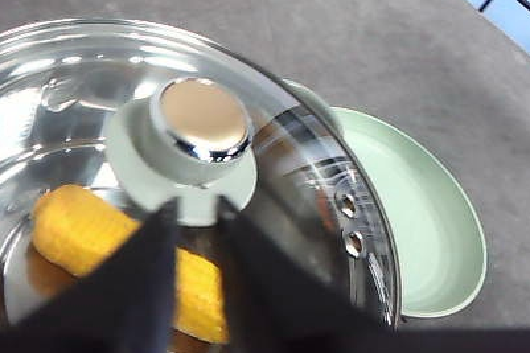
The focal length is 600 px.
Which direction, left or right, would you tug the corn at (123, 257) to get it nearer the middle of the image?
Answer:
right
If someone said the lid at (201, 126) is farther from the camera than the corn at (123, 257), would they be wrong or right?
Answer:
right
